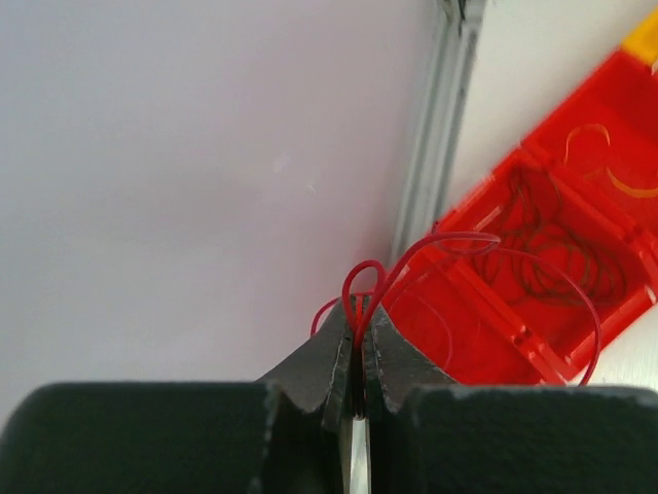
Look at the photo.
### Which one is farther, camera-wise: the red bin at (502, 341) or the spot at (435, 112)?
The spot at (435, 112)

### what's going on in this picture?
a dark gripper is holding thin red loops, with red bins on a light surface behind it, one with a tangle of similar bands or cords inside, and a metal strip running alongside.

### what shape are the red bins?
they're rectangular and open at the top.

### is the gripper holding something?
yes, it's pinching some thin, looped, stringy material.

